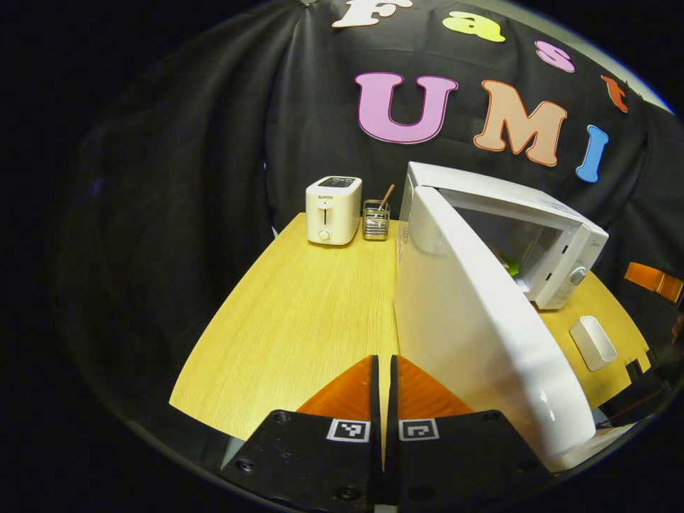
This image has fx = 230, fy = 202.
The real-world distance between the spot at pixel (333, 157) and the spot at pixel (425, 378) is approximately 76.3 cm.
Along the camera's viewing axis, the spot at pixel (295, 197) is 78.4 cm out.
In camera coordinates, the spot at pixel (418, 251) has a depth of 25.1 cm.
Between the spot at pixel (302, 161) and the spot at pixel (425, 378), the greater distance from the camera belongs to the spot at pixel (302, 161).
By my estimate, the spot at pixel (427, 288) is 20.5 cm from the camera.
